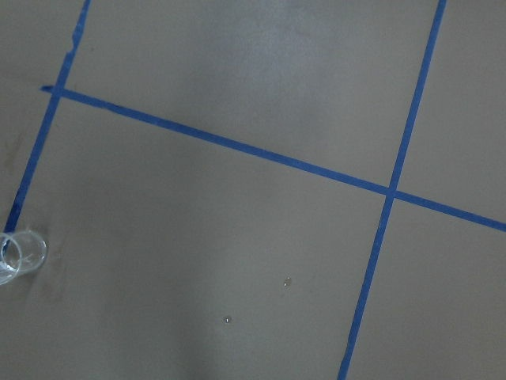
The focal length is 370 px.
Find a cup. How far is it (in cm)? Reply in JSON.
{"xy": [24, 248], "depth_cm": 39.6}
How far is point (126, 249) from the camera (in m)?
0.407
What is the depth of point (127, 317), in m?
0.404
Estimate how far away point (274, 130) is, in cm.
42.9
